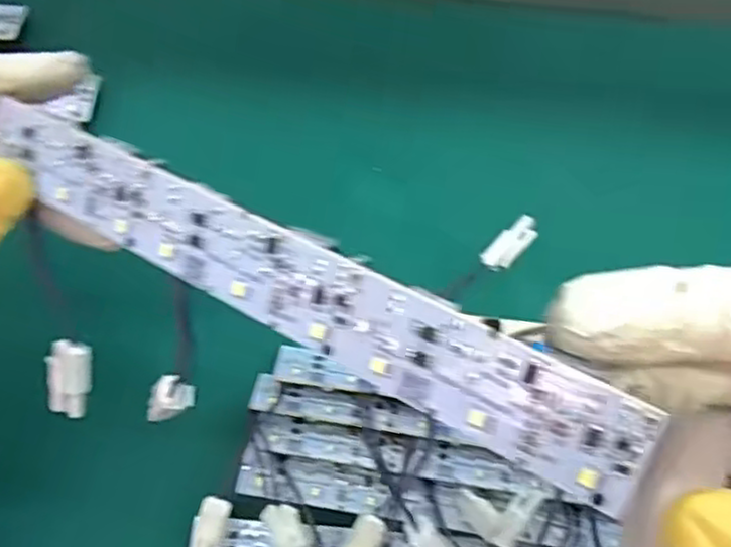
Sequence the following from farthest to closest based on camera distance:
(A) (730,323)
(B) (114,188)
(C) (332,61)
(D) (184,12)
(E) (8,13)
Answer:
(C) (332,61), (D) (184,12), (E) (8,13), (B) (114,188), (A) (730,323)

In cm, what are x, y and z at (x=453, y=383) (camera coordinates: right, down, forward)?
(1.8, 2.2, 14.8)

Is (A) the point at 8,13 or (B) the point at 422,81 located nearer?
(A) the point at 8,13

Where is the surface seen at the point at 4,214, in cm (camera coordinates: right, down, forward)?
(-10.1, -1.7, 20.6)

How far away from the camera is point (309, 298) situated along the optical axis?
16.2cm

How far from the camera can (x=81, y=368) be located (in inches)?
9.32

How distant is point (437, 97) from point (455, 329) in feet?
1.38

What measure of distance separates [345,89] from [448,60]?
84 millimetres

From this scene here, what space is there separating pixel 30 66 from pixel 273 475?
185 mm

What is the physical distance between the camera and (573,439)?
13.6 cm

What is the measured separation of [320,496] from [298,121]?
0.900 ft

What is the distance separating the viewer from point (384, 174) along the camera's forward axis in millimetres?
528

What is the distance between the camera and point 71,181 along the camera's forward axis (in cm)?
19.6

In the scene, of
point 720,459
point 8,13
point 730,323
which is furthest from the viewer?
point 8,13

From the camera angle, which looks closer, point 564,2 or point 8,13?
point 8,13

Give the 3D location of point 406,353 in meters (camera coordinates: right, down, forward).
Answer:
(0.009, 0.017, 0.151)

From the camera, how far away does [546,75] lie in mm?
548

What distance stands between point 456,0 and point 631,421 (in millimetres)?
467

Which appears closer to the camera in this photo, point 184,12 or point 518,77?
point 184,12

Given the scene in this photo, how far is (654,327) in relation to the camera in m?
0.13

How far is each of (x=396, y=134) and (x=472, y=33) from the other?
0.10 metres

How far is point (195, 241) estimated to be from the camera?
17.7 centimetres

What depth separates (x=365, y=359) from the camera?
157 millimetres
